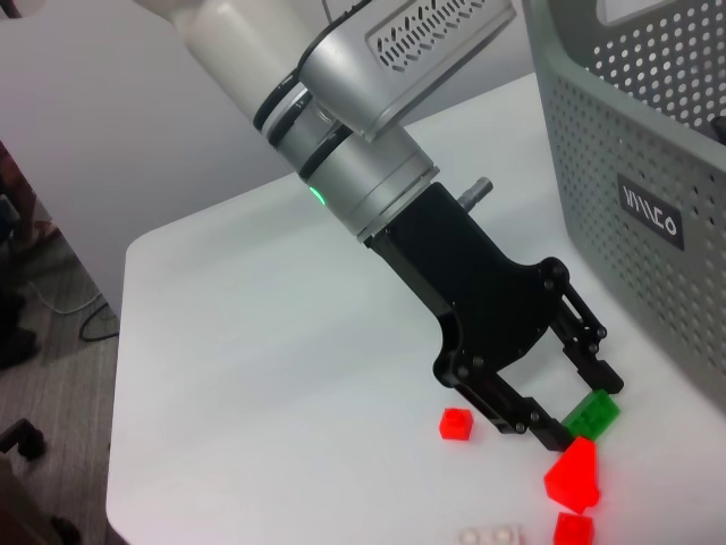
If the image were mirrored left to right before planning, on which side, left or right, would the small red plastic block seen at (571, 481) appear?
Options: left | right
left
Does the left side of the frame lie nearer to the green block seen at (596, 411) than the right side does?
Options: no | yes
no
